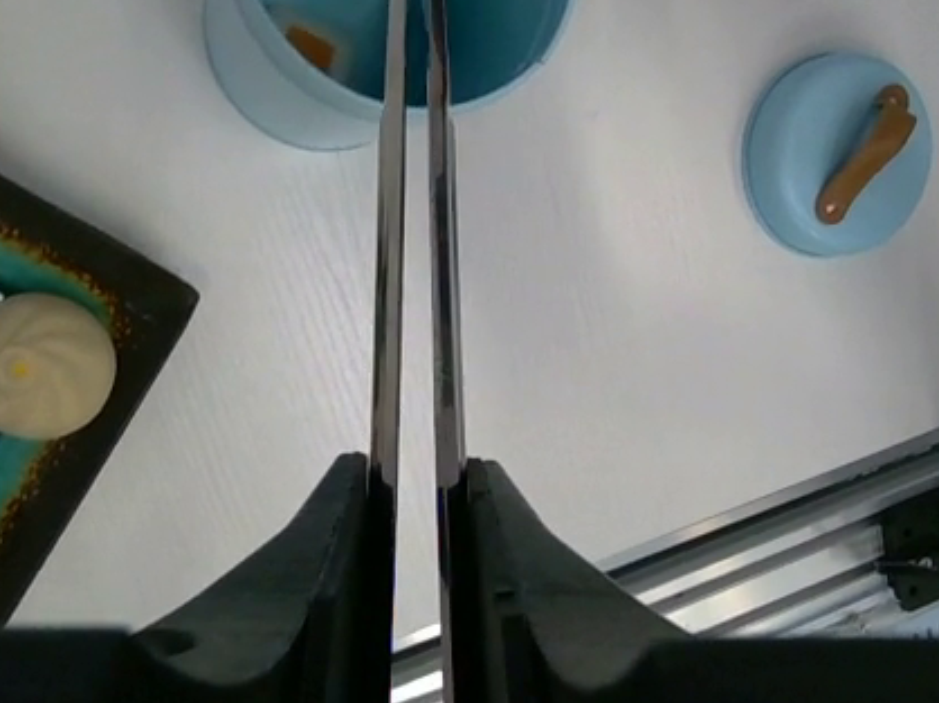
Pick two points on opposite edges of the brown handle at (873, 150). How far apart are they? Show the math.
True size ≈ 7.8 cm
Endpoints: (831, 224), (907, 94)
Size in the image = √((907 - 831)² + (224 - 94)²) = 151 px
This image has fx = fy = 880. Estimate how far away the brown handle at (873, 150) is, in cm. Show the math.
Depth = focal length × true size / size in the image = 880 × 7.8 / 151 = 45.5 cm
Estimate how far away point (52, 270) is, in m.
0.361
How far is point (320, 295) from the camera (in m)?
0.413
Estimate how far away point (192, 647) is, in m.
0.069
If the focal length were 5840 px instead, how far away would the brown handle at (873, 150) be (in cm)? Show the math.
Depth = focal length × true size / size in the image = 5840 × 7.8 / 151 = 301.7 cm
